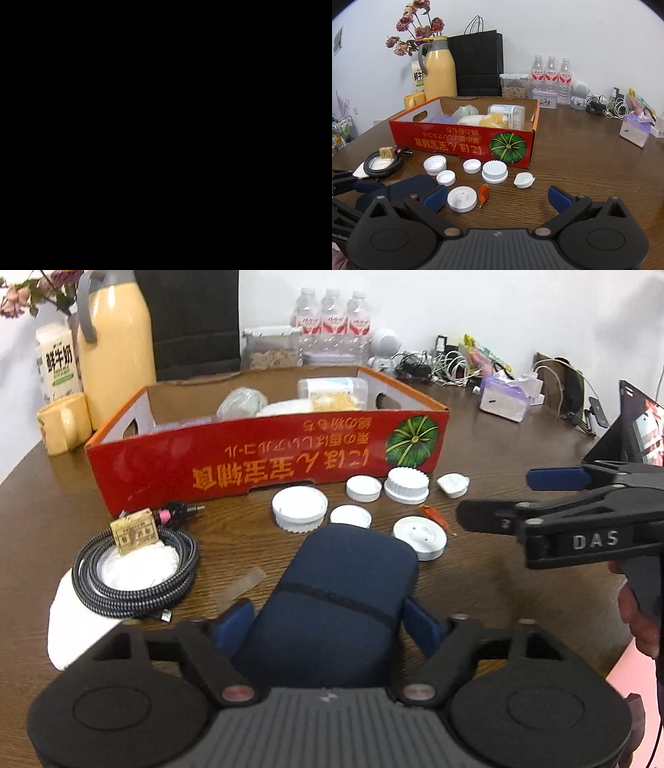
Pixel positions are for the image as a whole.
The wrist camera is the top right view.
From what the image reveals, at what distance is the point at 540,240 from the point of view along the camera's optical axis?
0.166 feet

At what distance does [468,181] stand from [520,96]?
46.4 cm

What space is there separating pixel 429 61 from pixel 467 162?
467mm

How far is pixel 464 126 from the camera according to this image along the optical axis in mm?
243

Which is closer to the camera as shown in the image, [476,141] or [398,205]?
[398,205]

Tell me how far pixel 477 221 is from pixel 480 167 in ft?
0.335

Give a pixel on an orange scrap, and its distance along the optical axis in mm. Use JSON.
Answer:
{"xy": [484, 192], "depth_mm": 200}

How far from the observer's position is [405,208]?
7.3 centimetres

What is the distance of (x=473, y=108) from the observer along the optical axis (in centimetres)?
39.0

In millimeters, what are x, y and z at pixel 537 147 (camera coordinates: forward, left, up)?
(322, -81, 6)

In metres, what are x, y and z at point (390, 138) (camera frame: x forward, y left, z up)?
(0.371, 0.317, 0.033)

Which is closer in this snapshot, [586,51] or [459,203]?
[459,203]

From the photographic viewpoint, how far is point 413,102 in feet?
1.655

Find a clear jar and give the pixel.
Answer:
[507, 114]

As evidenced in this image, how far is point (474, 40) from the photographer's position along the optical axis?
533 millimetres

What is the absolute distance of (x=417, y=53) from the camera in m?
0.699

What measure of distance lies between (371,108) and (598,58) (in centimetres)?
169.8

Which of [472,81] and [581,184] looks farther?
[472,81]

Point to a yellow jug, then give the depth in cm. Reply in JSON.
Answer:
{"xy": [439, 68], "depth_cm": 49.8}

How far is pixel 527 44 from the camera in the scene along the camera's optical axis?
0.581 m
